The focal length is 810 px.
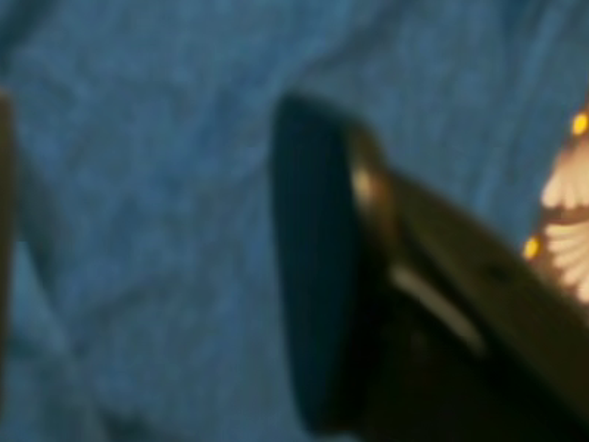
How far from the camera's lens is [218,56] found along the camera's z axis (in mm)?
203

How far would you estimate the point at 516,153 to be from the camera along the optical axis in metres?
0.241

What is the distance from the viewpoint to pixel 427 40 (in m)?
0.231

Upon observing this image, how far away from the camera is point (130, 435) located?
0.615 ft

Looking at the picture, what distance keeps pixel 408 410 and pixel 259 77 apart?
13.3cm

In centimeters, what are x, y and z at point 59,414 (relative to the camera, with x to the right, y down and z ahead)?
(-5.4, 4.4, 17.8)

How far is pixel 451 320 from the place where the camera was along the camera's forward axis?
80mm

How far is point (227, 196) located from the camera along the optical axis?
0.201 m

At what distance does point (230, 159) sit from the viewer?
0.202 m

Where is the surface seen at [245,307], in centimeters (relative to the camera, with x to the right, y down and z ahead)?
(-1.3, 2.1, 20.2)

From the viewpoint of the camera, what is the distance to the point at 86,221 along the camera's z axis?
0.611 ft

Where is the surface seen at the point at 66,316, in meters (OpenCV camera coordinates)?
(-0.053, 0.022, 0.182)

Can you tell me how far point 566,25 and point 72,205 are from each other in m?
0.155

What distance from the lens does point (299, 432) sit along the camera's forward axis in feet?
0.677

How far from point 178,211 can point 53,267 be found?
0.110 feet
